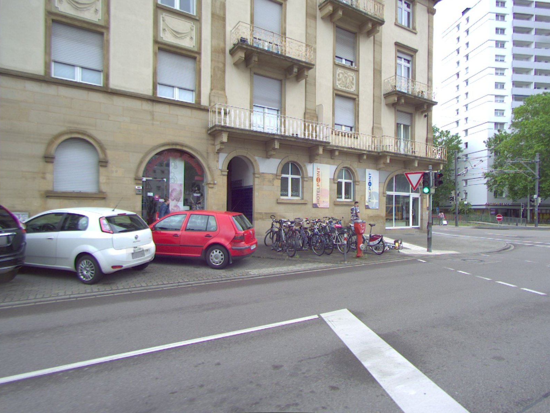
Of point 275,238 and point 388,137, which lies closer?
point 275,238

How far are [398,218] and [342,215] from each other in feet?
16.9

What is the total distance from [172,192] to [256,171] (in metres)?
3.92

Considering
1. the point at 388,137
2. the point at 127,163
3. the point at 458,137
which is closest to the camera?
the point at 127,163

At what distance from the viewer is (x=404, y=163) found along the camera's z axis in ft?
69.5

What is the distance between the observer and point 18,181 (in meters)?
11.2

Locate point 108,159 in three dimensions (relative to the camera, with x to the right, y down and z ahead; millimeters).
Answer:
(-6132, -1653, 12556)

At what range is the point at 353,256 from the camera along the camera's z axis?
11.1 m

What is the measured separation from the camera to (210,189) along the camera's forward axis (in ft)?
48.1

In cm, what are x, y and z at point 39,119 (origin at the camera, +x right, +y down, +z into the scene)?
(-789, -278, 1146)

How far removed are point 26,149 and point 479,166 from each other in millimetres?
80307

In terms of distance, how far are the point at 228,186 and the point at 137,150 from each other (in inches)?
228

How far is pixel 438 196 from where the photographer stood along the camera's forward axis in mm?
77933

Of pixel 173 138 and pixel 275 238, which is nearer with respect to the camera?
pixel 275 238

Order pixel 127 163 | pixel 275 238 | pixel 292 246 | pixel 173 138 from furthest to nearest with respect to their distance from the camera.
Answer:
pixel 173 138 > pixel 127 163 > pixel 275 238 > pixel 292 246

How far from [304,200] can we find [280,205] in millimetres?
1406

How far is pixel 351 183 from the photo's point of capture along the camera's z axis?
19248mm

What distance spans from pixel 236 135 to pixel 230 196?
3.94 m

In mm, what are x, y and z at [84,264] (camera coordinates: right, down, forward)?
(-3928, 1155, 7027)

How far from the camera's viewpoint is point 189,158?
47.2 feet

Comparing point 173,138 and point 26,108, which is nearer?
point 26,108

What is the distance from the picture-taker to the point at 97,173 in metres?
12.4

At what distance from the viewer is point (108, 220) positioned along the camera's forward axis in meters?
8.48
